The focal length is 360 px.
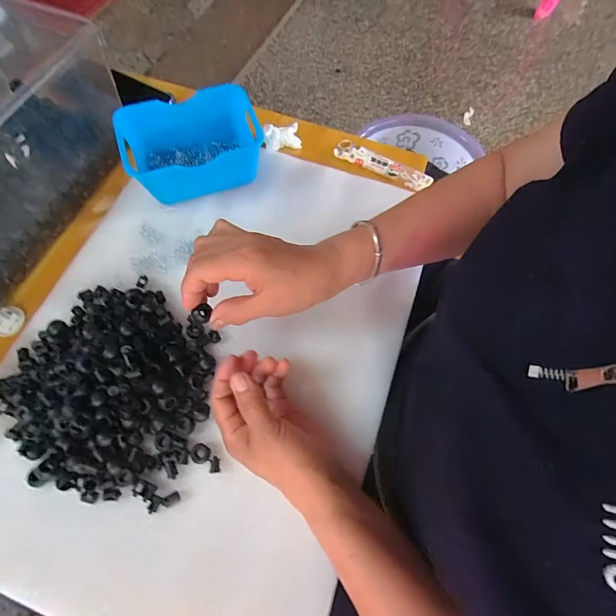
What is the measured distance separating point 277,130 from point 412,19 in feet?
4.315

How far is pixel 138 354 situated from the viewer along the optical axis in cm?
34.1

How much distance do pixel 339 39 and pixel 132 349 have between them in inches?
56.61

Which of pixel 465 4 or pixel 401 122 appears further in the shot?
pixel 465 4

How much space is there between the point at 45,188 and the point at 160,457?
0.320 meters

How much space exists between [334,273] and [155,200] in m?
0.262

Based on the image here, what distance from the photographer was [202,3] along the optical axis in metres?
1.543

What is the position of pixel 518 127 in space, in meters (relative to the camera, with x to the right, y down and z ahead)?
(0.698, -0.599, 1.220)

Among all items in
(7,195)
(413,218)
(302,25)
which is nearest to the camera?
(413,218)

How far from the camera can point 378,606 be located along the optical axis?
0.845 feet

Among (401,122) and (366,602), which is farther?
(401,122)

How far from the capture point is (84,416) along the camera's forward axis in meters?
0.315

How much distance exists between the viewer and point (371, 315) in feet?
1.289

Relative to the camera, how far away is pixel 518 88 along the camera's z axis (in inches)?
50.72

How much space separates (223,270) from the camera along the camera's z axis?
279 mm

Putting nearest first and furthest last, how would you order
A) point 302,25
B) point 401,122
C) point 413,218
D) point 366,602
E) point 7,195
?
1. point 366,602
2. point 413,218
3. point 7,195
4. point 401,122
5. point 302,25

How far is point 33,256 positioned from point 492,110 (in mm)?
1385

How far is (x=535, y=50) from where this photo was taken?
4.496ft

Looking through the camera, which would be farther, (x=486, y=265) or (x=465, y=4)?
(x=465, y=4)

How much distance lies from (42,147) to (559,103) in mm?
1515

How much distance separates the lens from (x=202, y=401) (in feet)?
1.144

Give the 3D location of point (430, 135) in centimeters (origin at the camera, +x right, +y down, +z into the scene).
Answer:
(26.8, -37.7, 80.4)

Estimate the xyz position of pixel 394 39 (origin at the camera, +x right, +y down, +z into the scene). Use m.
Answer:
(0.316, -0.979, 1.348)
